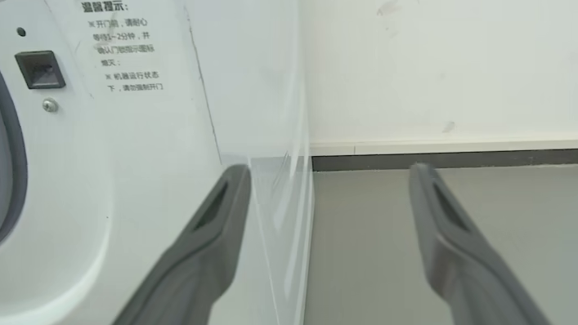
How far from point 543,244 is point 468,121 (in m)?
0.301

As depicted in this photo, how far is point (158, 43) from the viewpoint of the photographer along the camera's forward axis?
0.207 meters

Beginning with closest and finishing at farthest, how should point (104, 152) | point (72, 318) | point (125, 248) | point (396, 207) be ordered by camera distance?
1. point (104, 152)
2. point (125, 248)
3. point (72, 318)
4. point (396, 207)

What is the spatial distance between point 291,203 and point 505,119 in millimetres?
596

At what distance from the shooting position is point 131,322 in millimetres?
71

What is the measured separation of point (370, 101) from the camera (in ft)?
2.875

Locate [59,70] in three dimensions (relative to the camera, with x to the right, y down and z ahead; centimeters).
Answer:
(-13.3, -5.4, 24.4)

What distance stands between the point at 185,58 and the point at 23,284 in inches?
11.29

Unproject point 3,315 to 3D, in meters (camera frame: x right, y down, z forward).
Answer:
(-0.264, 0.142, 0.392)

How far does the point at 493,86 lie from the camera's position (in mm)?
815

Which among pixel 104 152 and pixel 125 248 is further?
pixel 125 248

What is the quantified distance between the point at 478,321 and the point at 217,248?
0.173ft

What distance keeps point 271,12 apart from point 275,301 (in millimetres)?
293

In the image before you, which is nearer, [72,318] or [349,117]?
[72,318]

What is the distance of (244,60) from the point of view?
29.8 cm

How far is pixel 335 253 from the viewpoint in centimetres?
75.6

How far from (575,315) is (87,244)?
66.3 cm

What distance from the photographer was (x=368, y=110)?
888mm

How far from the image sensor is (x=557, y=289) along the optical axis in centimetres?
61.9

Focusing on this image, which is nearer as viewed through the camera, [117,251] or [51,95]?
[51,95]

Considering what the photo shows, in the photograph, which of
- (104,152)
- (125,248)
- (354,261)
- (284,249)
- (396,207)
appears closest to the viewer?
(104,152)

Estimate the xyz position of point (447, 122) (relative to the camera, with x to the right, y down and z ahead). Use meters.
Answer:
(0.354, -0.090, 0.876)

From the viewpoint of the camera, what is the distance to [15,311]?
387 millimetres
